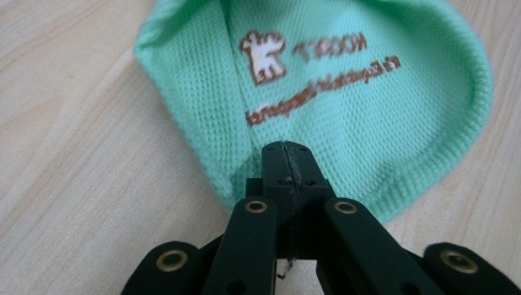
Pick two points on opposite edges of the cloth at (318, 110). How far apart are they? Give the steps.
Real span ≈ 13.4 cm
Edge pixels: (170, 110), (489, 110)
Apparent span = 489 - 170 = 319 px
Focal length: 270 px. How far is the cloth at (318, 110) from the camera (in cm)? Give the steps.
Distance = focal length × real span / apparent span = 270 × 13.4 / 319 = 11.3 cm
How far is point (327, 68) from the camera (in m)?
0.11
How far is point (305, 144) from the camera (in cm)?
10.1
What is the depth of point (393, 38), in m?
0.13
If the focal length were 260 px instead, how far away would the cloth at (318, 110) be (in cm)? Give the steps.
Distance = focal length × real span / apparent span = 260 × 13.4 / 319 = 10.9 cm
